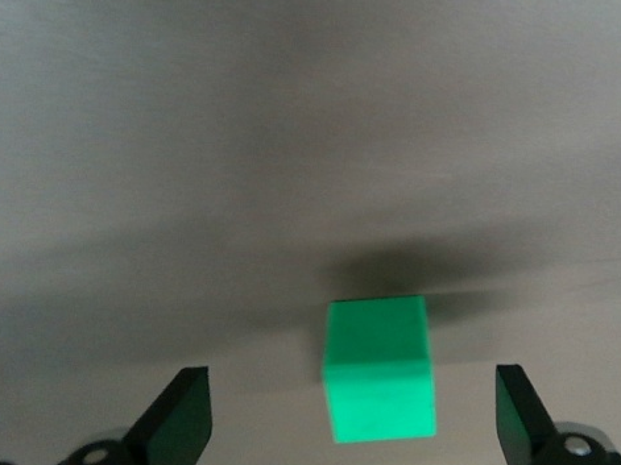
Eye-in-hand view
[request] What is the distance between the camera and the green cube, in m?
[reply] Approximately 0.167m.
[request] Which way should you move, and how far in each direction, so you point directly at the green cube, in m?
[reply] Right: 0.007m, up: 0.002m.
